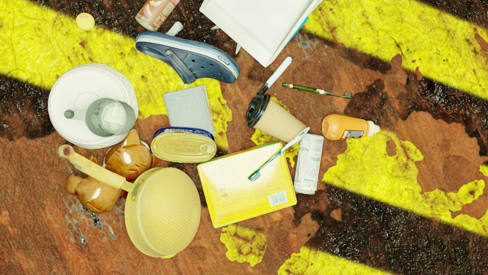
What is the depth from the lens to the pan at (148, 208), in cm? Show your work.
Opposite edges: (68, 144), (164, 258)
Physical size parallel to the image plane ≈ 31.9 cm
Size in the image = √((164 − 68)² + (258 − 144)²) = 149 px
Focal length ≈ 400 px
Depth = focal length × physical size ÷ size in the image = 400 × 31.9 ÷ 149 = 85.6 cm
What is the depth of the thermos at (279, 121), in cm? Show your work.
Opposite edges: (250, 101), (294, 137)
Physical size parallel to the image plane ≈ 13.8 cm
Size in the image = √((294 − 250)² + (137 − 101)²) = 57 px
Depth = focal length × physical size ÷ size in the image = 400 × 13.8 ÷ 57 = 96.8 cm
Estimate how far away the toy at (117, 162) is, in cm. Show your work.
Opposite edges: (79, 201), (149, 146)
Physical size parallel to the image plane ≈ 20.4 cm
Size in the image = √((149 − 79)² + (201 − 146)²) = 89 px
Depth = focal length × physical size ÷ size in the image = 400 × 20.4 ÷ 89 = 91.7 cm
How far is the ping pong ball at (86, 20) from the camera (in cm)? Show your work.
Opposite edges: (75, 21), (94, 21)
Physical size parallel to the image plane ≈ 4.6 cm
Size in the image = 94 − 75 = 19 px
Depth = focal length × physical size ÷ size in the image = 400 × 4.6 ÷ 19 = 96.8 cm
